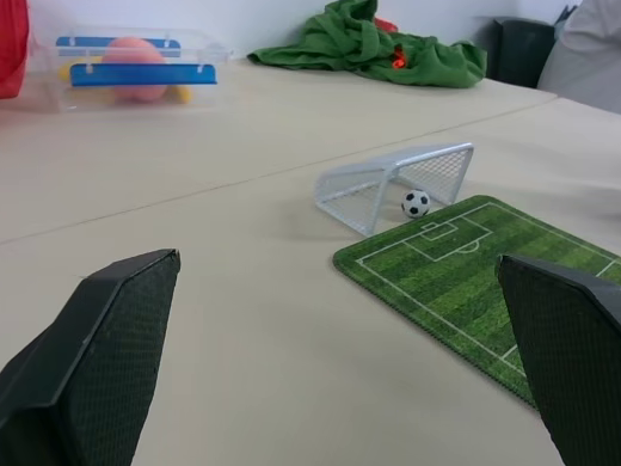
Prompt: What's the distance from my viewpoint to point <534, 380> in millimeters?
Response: about 85 mm

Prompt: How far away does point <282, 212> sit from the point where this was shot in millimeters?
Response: about 353 mm

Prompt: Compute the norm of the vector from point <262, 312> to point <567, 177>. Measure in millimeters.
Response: about 392 mm

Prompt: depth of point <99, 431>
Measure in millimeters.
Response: about 64 mm

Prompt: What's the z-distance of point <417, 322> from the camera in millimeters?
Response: about 258 mm

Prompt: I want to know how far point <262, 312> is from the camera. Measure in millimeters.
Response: about 253 mm

